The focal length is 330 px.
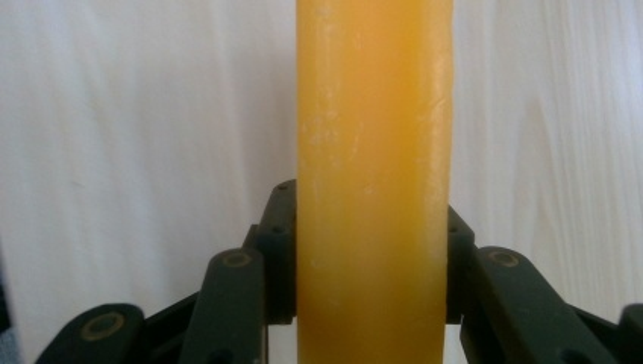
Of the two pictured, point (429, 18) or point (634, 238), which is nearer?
point (429, 18)

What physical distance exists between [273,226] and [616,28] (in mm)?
204

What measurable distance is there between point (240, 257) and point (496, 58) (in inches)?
6.31

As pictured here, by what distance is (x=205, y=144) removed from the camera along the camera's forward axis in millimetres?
157

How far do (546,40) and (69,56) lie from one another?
9.00 inches

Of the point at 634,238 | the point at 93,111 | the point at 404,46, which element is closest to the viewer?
the point at 404,46

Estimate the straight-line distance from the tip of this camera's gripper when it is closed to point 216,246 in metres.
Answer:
0.08

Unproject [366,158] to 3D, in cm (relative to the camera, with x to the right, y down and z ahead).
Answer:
(0.9, -0.5, 6.5)

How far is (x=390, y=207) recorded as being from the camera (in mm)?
66

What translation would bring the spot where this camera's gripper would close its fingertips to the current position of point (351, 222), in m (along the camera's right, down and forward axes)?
(-0.003, 0.002, -0.046)

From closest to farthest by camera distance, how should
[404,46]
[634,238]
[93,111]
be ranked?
1. [404,46]
2. [93,111]
3. [634,238]

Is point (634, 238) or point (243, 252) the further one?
point (634, 238)

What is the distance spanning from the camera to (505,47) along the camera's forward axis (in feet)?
0.54

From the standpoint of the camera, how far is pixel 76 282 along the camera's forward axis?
0.507 ft

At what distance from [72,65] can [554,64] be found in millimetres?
232

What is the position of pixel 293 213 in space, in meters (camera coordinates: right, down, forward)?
(-0.007, 0.008, 0.086)

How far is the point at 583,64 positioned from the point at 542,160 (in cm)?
5.2

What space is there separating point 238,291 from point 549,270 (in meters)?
0.18

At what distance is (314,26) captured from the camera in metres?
0.06

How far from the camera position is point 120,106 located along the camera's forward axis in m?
0.15

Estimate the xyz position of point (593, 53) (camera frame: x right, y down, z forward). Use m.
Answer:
(0.139, -0.065, 0.167)

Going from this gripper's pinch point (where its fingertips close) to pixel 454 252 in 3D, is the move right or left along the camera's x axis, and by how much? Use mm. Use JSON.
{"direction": "right", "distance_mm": 22}

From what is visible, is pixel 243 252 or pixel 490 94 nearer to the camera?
pixel 243 252

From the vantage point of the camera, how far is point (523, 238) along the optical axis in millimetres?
175

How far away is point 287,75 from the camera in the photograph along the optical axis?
0.515ft

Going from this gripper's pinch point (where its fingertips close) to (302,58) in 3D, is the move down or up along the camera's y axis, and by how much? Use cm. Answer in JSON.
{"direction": "up", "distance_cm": 3.1}

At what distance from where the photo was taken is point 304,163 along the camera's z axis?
6.9 cm
